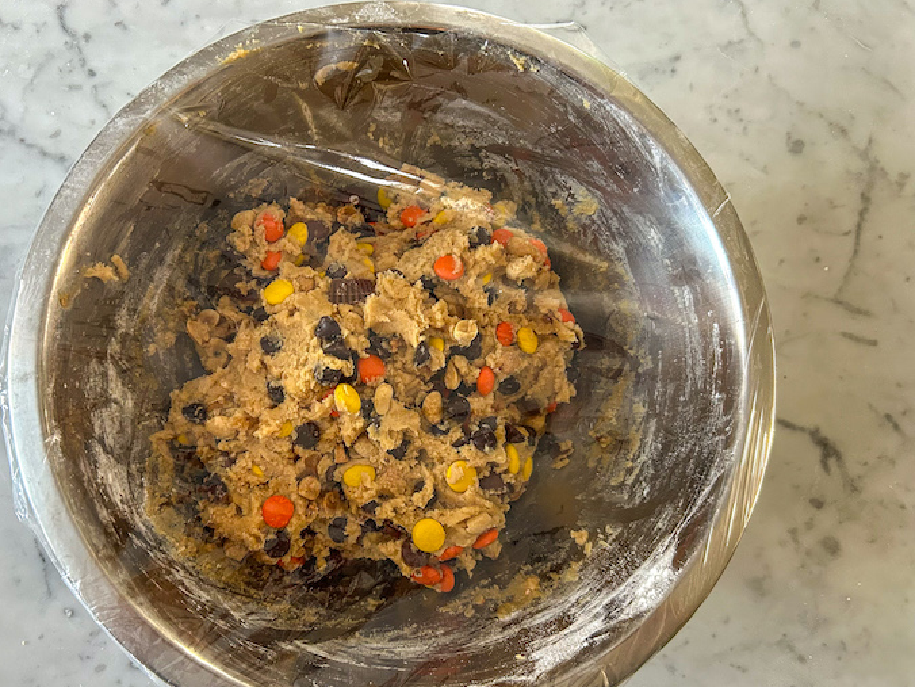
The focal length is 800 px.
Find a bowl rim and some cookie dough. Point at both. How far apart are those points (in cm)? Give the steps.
Bowl rim: at (186, 663), depth ≈ 27.2 cm
Cookie dough: at (366, 386), depth ≈ 33.6 cm
Difference across the image ≈ 10.9 cm
Depth difference = 33.6 - 27.2 = 6.4 cm
Distance = √(difference across the image² + depth difference²) = √(10.9² + 6.4²) = 12.6 cm
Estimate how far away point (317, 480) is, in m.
0.338
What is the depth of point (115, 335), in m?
0.310
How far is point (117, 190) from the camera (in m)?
0.285
